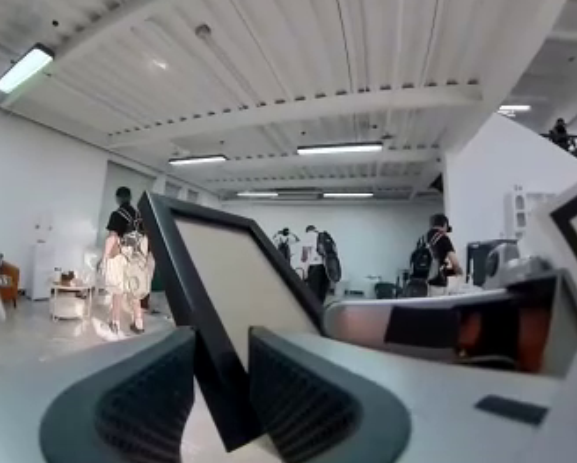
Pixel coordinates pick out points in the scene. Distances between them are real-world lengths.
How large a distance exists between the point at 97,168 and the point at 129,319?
3.023 m

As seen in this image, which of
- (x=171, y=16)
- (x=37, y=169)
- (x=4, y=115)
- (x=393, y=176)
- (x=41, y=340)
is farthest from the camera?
(x=393, y=176)

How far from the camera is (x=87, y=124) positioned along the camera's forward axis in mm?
3465

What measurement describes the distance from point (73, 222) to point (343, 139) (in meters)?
5.009

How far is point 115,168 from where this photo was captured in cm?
451.1

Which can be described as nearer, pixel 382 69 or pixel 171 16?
pixel 171 16

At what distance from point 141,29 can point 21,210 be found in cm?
339.2

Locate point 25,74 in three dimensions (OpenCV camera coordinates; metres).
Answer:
(-2.417, -1.462, 1.445)

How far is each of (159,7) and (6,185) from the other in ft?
11.843

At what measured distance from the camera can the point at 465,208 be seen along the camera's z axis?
4175 millimetres

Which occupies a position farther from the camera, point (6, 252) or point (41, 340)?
point (6, 252)

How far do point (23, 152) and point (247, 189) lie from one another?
14.644 ft

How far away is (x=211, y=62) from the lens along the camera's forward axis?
7.656 feet

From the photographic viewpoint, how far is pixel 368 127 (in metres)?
3.922

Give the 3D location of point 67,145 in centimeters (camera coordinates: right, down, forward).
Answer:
(-379.1, -145.7, 342.6)

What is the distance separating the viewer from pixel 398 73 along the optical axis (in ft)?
8.256

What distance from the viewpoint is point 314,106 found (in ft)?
10.140

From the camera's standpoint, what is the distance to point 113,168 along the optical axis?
4466mm

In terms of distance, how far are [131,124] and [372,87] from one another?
3.671 meters

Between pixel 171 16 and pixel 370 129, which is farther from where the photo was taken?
pixel 370 129

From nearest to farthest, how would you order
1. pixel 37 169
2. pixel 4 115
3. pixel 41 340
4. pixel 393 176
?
pixel 41 340
pixel 4 115
pixel 37 169
pixel 393 176

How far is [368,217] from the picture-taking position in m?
6.272

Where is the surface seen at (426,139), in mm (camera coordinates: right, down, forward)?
(2409, -1481, 4324)
